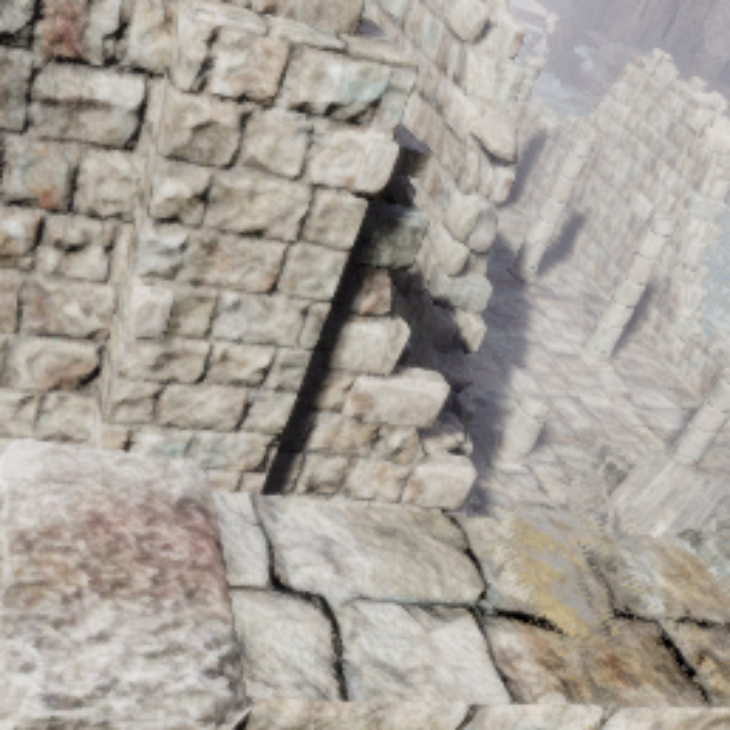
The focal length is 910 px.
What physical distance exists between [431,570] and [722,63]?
8392cm

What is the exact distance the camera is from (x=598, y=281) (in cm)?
2474

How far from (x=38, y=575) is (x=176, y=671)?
41 cm

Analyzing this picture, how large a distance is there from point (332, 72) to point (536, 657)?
377 cm

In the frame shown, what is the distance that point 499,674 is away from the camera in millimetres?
2318

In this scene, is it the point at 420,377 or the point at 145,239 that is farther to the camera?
the point at 420,377

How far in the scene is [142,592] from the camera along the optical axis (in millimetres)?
2092

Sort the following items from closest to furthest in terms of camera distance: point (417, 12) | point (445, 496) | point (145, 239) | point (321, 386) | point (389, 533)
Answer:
point (389, 533) → point (145, 239) → point (321, 386) → point (445, 496) → point (417, 12)

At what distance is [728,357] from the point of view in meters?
20.4

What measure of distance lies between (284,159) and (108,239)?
1.18 m

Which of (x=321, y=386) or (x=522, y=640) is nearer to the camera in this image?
(x=522, y=640)

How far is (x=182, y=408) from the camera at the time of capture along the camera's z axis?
6.18 meters

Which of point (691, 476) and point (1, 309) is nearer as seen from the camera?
point (1, 309)

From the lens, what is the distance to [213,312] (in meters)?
5.87

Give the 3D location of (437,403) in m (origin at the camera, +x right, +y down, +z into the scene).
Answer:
(0.55, 0.35, 7.25)

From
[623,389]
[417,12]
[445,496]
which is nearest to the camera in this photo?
[445,496]

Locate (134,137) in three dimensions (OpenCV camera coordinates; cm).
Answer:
(-132, -123, 546)

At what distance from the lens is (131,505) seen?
2341 millimetres

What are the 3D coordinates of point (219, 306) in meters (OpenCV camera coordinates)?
(-0.93, -0.32, 5.86)

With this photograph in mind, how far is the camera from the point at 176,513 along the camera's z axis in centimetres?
238

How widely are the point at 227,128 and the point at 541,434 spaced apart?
1269cm

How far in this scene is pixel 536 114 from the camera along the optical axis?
2834cm

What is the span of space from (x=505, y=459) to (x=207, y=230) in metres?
11.0
